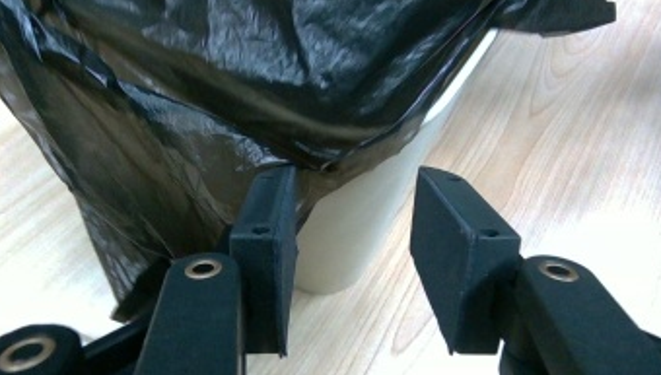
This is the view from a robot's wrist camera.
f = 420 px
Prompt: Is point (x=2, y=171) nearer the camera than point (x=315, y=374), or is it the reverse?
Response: Point (x=315, y=374)

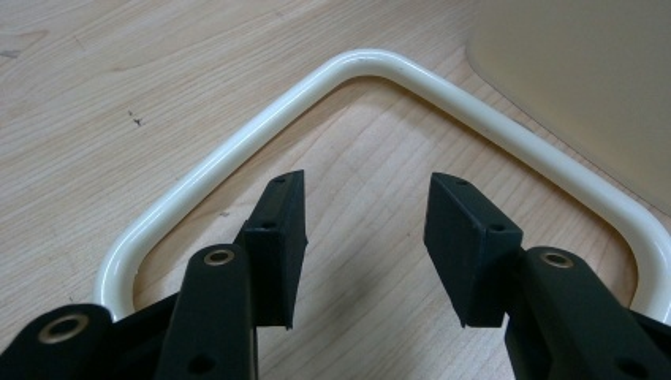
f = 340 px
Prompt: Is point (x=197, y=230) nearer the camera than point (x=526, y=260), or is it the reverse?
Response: Point (x=526, y=260)

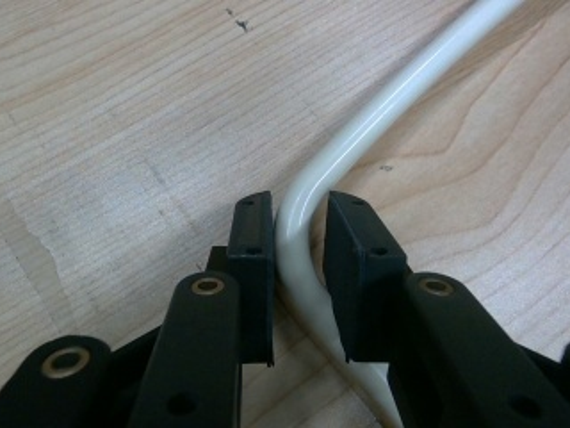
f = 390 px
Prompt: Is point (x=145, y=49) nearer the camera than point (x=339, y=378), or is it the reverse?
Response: Point (x=339, y=378)

